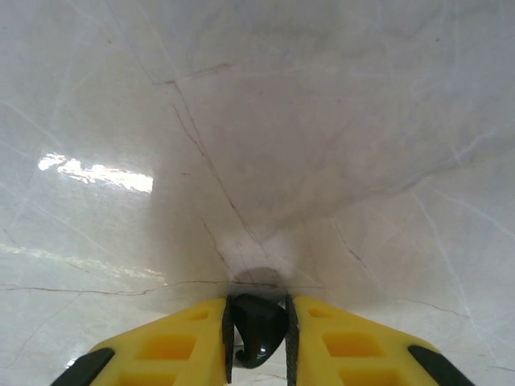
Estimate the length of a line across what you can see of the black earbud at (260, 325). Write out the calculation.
True size ~ 1.9 cm
Edges: (255, 295), (266, 360)
Size in the image = sqrt((266 - 255)**2 + (360 - 295)**2) = 66 px
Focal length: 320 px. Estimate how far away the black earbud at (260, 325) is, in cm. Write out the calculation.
Depth = focal length * true size / size in the image = 320 * 1.9 / 66 = 9.2 cm
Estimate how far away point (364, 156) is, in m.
0.067
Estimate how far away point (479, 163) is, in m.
0.069
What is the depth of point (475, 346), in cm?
10.5
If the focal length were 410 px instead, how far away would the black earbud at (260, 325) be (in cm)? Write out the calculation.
Depth = focal length * true size / size in the image = 410 * 1.9 / 66 = 11.8 cm
